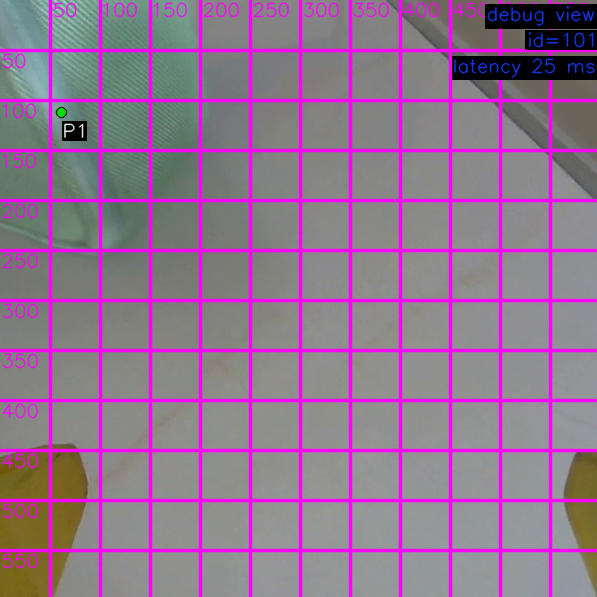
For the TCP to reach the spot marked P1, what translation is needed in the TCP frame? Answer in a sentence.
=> To bring the fingertips to the spot marked P1, the gripper must move 8.5 cm to the left, 5.6 cm up and 9.6 cm forward.
